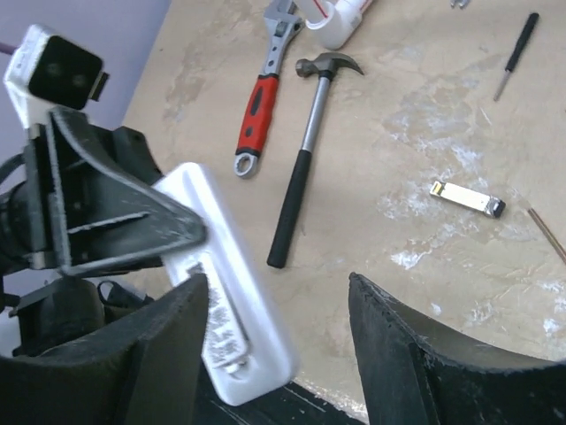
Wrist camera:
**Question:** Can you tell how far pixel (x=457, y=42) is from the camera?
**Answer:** 36.3 cm

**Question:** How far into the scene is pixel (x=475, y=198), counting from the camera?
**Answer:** 30.6 cm

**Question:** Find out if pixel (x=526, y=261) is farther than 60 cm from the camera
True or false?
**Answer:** False

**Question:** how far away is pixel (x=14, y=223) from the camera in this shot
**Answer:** 24.5 cm

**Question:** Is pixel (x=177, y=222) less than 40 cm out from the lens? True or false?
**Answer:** True

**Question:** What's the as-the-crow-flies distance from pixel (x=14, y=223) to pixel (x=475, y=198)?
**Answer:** 33.3 cm

